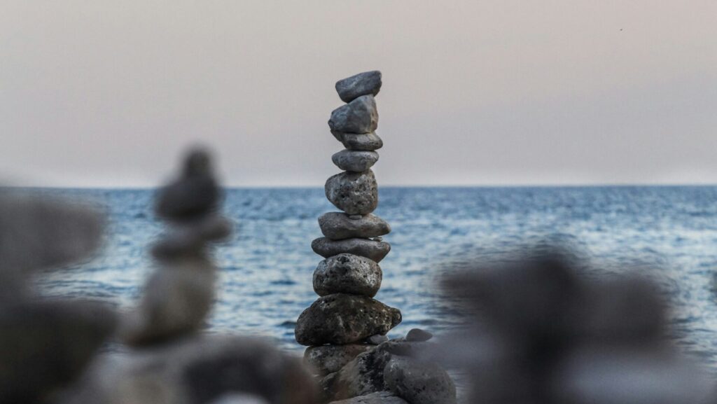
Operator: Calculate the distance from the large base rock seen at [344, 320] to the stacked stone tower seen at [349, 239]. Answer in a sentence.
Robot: The Euclidean distance from the large base rock seen at [344, 320] to the stacked stone tower seen at [349, 239] measures 0.21 m.
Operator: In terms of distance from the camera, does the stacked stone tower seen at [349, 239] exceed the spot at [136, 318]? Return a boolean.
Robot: true
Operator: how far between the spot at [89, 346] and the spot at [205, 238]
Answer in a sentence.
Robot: The Euclidean distance from the spot at [89, 346] to the spot at [205, 238] measures 0.17 m.
